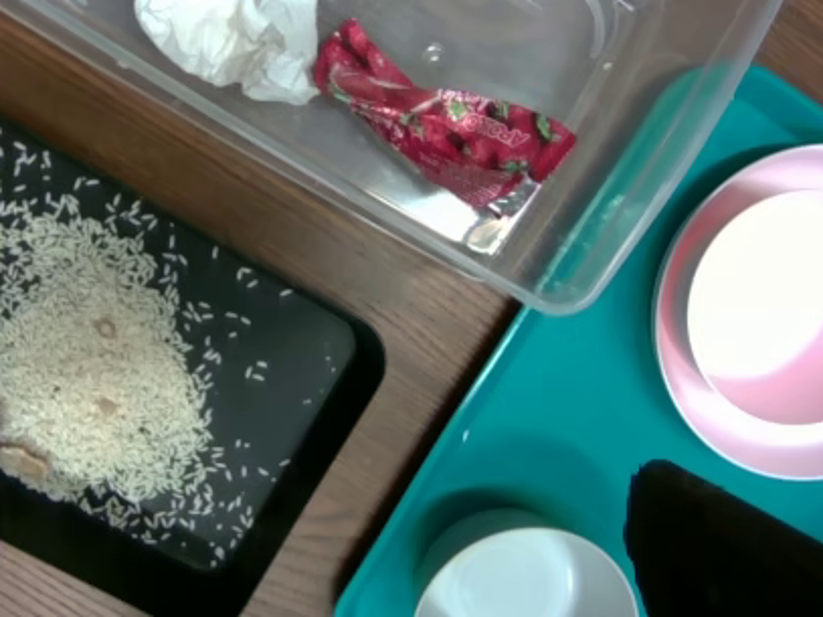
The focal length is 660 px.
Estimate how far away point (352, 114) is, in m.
0.350
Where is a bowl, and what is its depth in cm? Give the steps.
Location: (510, 567)
Endpoints: (423, 563), (615, 563)
Size in pixels = 615 − 423 = 192 px
True size ≈ 10.0 cm
Distance = focal length × true size / size in pixels = 660 × 10.0 / 192 = 34.4 cm
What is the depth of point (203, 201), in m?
0.352
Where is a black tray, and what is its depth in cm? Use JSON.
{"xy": [174, 577], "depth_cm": 36.3}
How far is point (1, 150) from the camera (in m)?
0.340
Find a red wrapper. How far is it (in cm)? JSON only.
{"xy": [480, 142], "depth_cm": 30.6}
